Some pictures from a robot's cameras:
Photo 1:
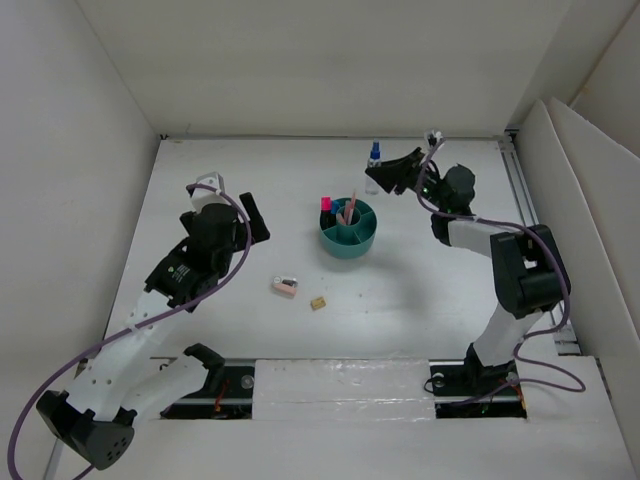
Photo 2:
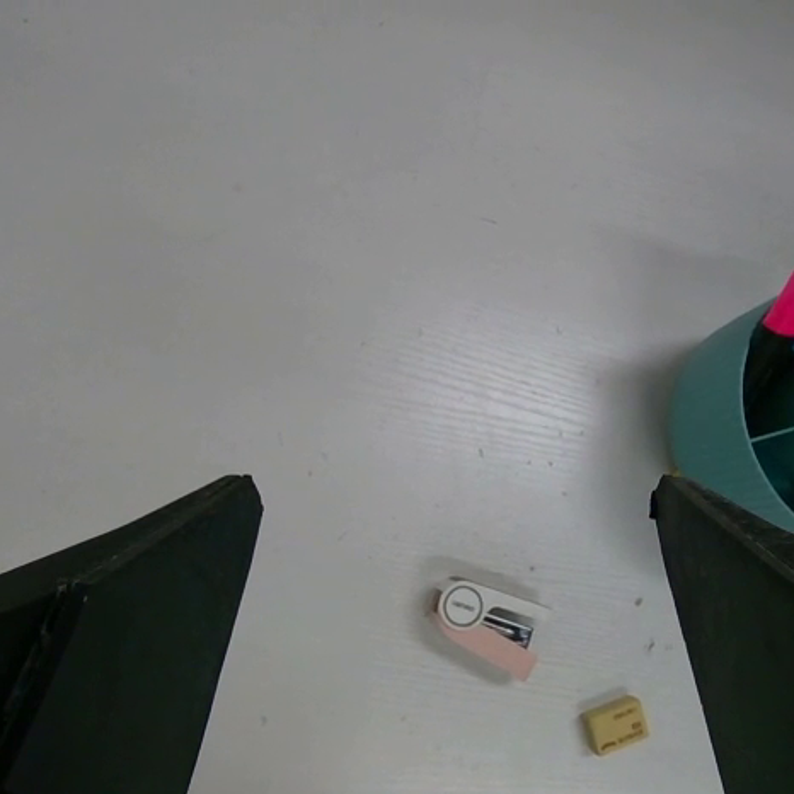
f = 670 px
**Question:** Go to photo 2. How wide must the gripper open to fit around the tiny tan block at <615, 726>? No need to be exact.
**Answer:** 0.03 metres

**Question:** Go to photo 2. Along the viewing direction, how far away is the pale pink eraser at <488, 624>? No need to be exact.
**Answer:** 0.35 metres

